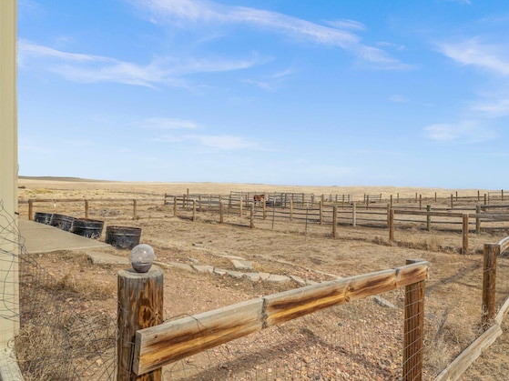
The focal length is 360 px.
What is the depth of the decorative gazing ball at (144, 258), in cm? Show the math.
Edges: (142, 243), (142, 273)
Actual span ≈ 13.5 cm
Span in the image = 273 − 243 = 30 px
Distance = focal length × actual span ÷ span in the image = 360 × 13.5 ÷ 30 = 162.0 cm
